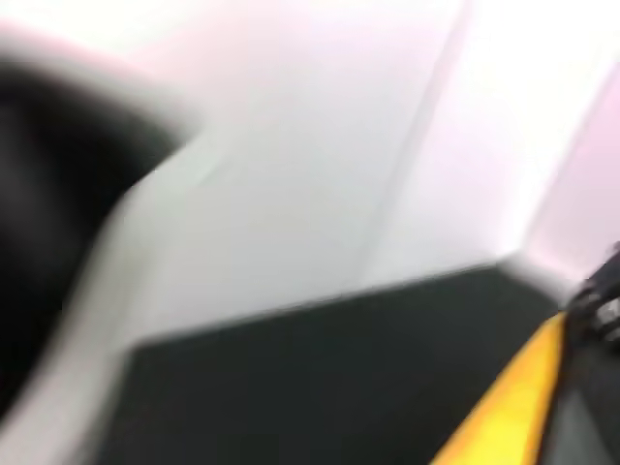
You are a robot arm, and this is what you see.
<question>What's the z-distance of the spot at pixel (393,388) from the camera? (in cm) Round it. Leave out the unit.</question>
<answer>44</answer>
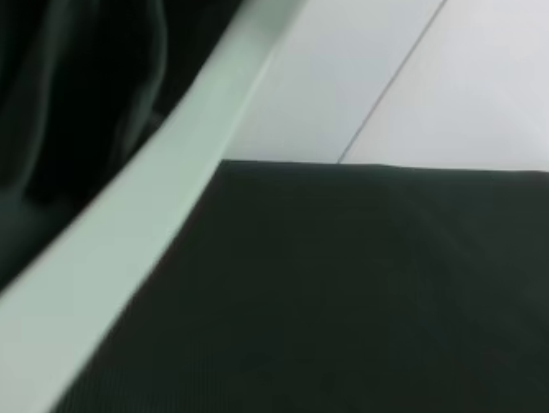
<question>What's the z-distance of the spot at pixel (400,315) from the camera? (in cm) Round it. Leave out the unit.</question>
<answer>54</answer>
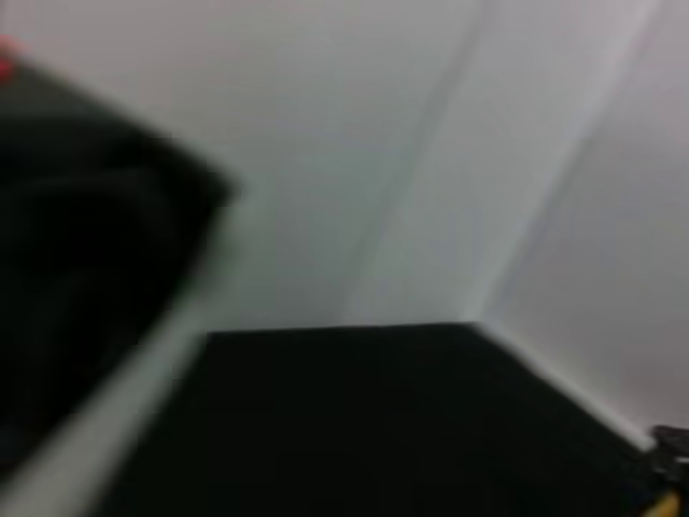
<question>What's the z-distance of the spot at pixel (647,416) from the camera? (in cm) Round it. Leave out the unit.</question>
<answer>86</answer>
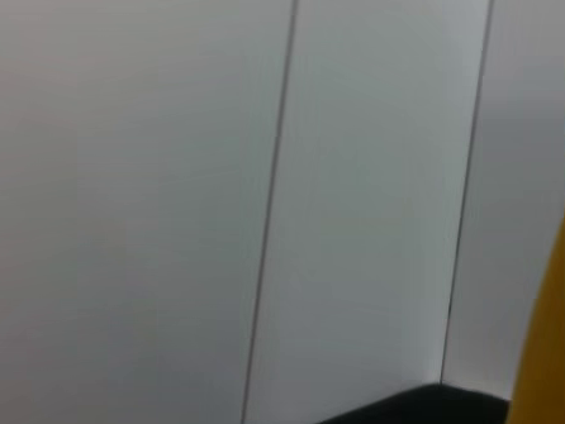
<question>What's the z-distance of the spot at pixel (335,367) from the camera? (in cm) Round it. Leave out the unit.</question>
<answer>77</answer>
